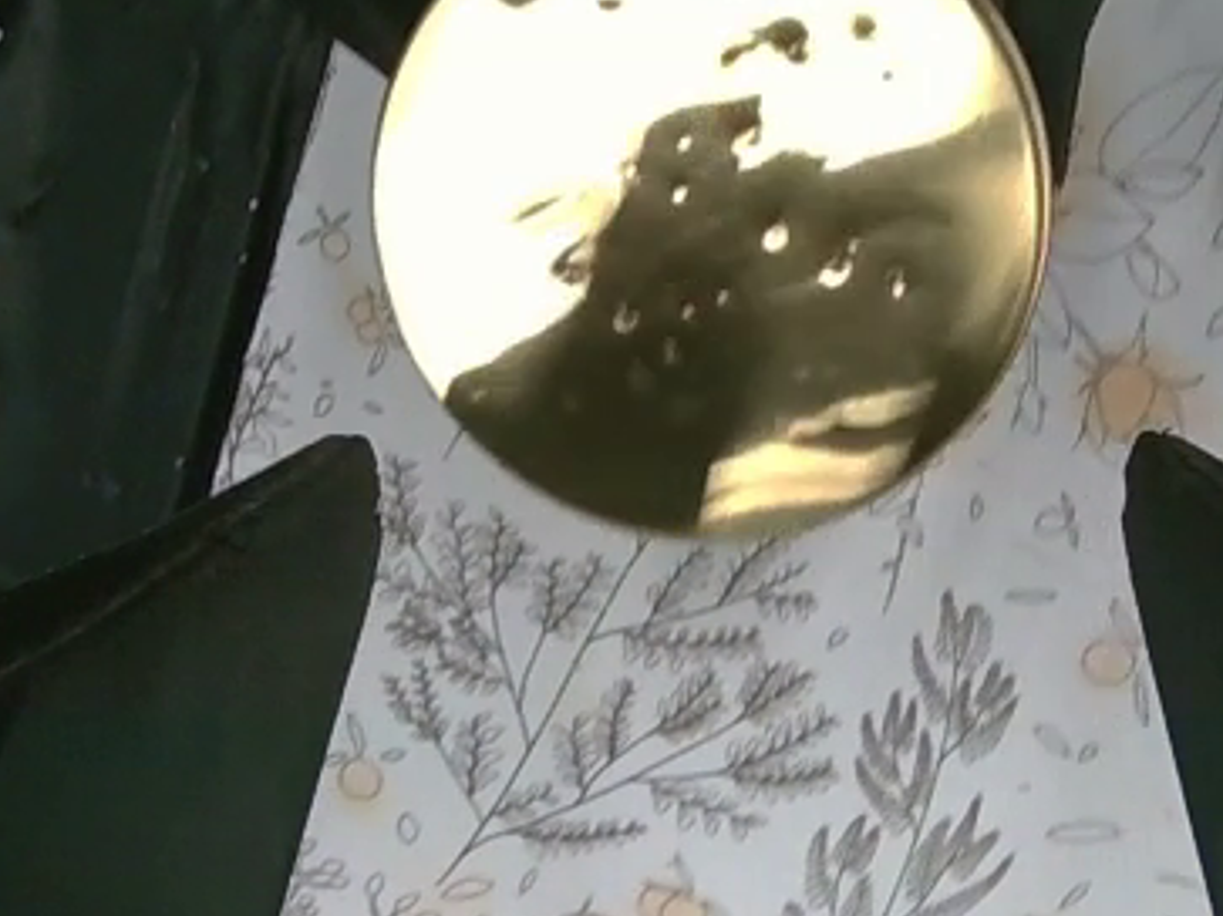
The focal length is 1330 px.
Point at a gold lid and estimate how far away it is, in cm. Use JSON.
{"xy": [712, 180], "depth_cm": 15.7}
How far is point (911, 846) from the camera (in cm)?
25.0
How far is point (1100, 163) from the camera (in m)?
0.219
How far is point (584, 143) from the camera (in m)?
0.158
